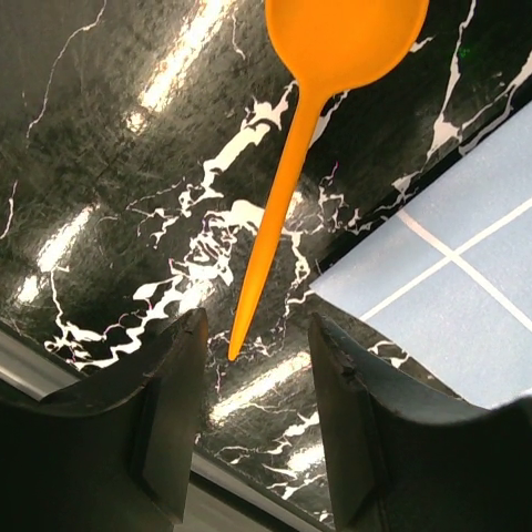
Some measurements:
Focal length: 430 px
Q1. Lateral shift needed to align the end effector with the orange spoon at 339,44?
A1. Roughly 0.9 in to the right.

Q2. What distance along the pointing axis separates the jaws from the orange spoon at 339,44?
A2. Approximately 1.7 in.

